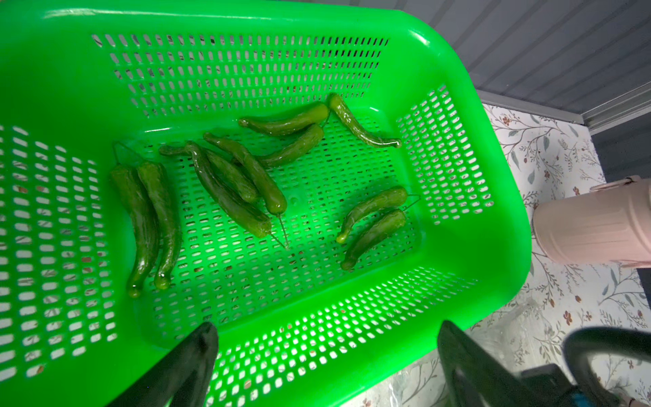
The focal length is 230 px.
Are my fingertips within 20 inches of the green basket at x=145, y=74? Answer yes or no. Yes
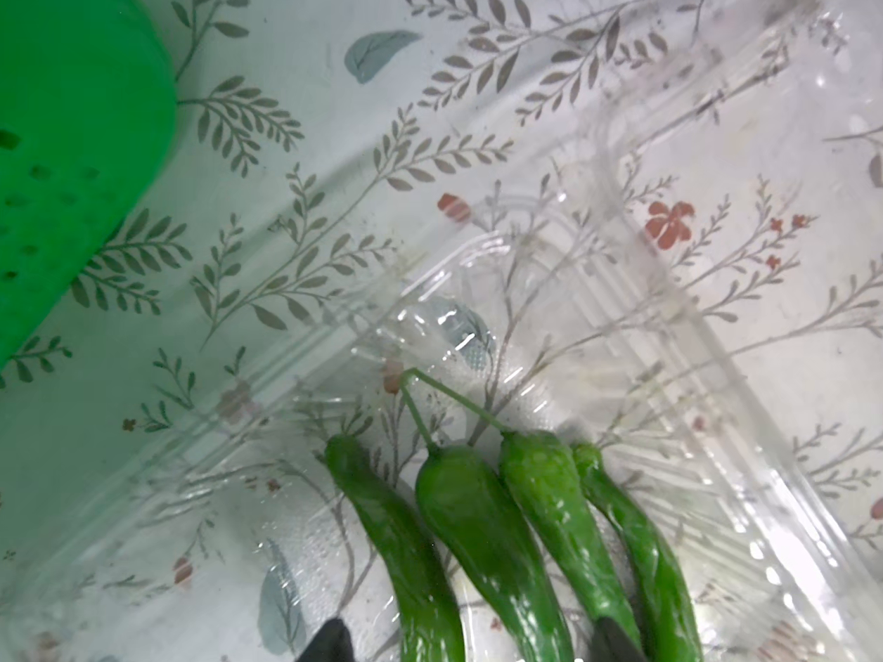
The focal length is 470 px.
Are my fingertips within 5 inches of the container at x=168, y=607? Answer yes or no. Yes
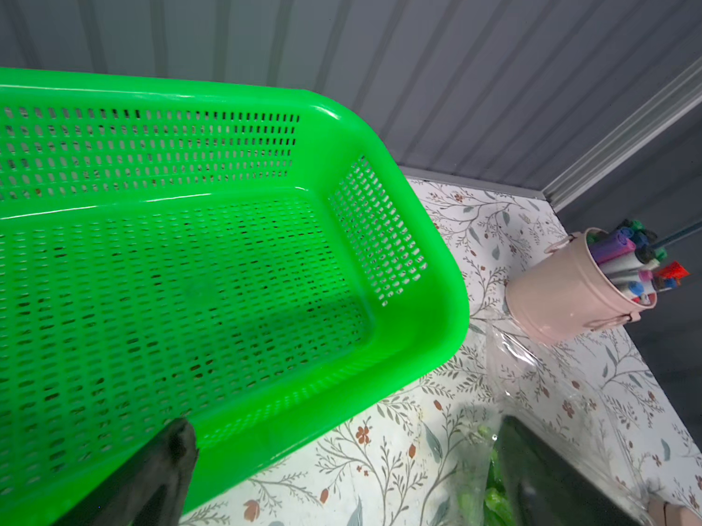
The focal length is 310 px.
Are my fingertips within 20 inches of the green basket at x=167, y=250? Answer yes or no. Yes
